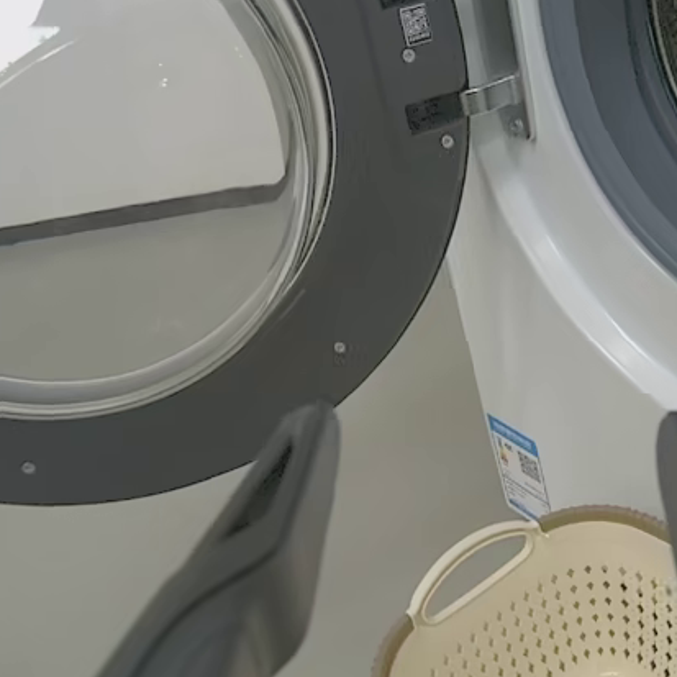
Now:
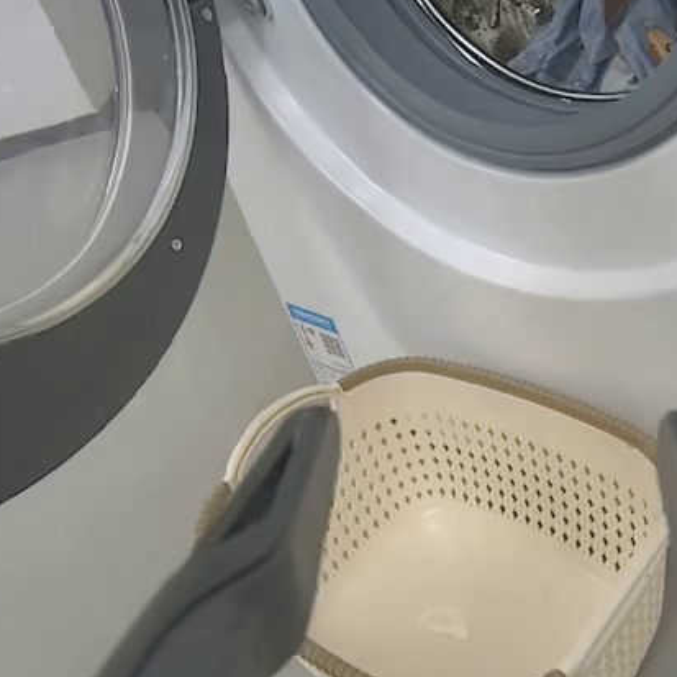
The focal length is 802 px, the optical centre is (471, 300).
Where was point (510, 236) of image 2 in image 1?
out of view
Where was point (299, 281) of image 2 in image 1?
[500, 391]
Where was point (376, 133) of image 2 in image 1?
[624, 268]
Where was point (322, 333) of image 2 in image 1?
[519, 452]
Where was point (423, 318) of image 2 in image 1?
[640, 467]
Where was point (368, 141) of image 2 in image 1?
[613, 274]
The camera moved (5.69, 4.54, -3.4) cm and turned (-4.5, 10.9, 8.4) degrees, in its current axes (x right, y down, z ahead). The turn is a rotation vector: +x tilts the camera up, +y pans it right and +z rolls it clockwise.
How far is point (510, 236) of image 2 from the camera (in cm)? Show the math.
Match in image 1: out of view, so can't triangulate
Depth by eye ≈ 51.2 cm
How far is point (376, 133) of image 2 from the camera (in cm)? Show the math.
Match in image 1: (624, 268)
Lens distortion: small
With the camera's turn undone = (624, 268) rotated by (4.5, -10.9, -8.4) degrees = (460, 195)
Parallax in x = 460 − 376 = 84 px
Pixels from centre = 460 − 471 = -11 px
Depth = (focal length × move right − pixels from centre × move ahead) / parallax = (802 × 5.69 − (-11) × (-3.4)) / 84 = (4563.38 − 37.4) / 84 = 4525.98 / 84 = 53.9 cm
